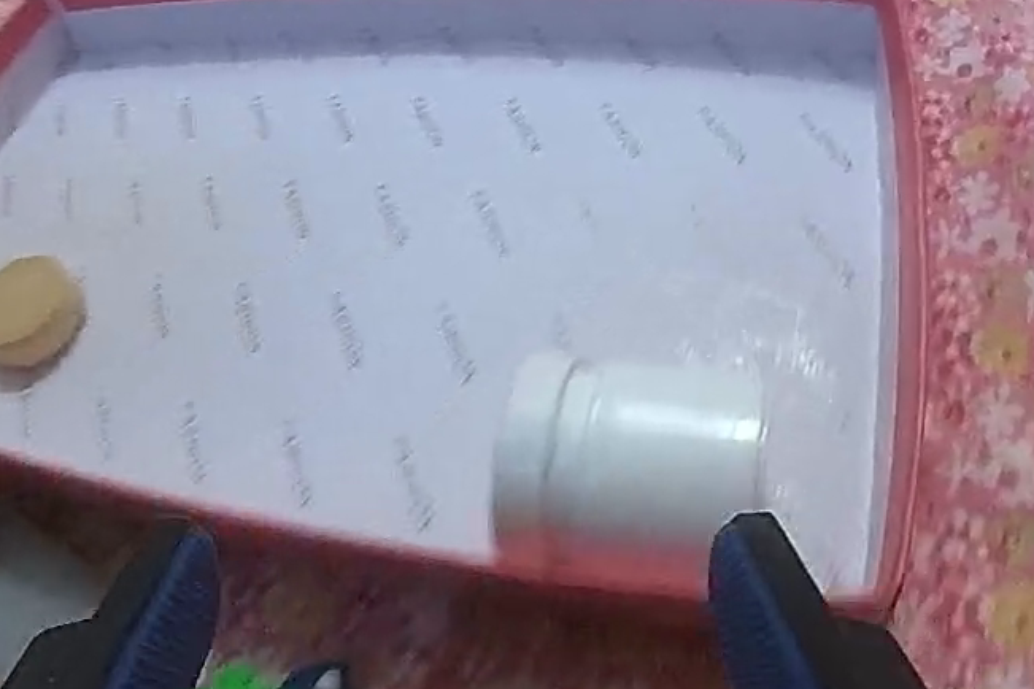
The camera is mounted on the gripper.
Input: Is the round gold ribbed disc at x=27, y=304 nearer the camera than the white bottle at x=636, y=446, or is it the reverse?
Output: In this photo, of the round gold ribbed disc at x=27, y=304 and the white bottle at x=636, y=446, the one closer to the camera is the white bottle.
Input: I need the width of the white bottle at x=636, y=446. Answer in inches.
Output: The estimated width of the white bottle at x=636, y=446 is 1.7 inches.
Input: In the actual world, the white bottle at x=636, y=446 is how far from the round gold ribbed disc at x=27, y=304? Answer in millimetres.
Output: The real-world distance between the white bottle at x=636, y=446 and the round gold ribbed disc at x=27, y=304 is approximately 168 millimetres.
